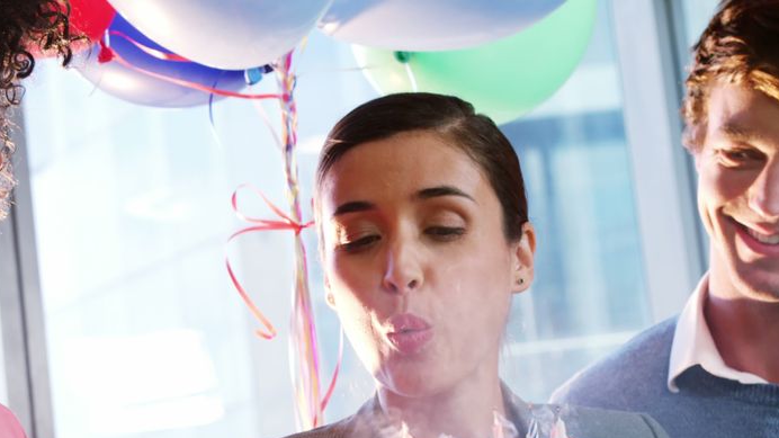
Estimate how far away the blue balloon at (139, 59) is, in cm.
256.1
